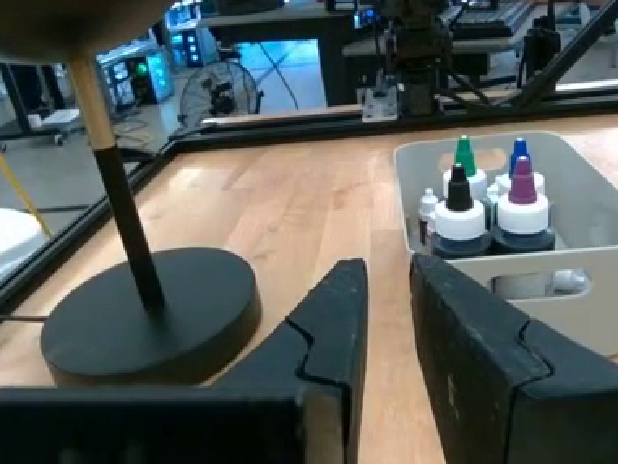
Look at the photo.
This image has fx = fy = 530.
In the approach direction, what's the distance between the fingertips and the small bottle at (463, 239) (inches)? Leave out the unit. 6.4
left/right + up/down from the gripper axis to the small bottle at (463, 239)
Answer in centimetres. right: 5.9, down: 7.5
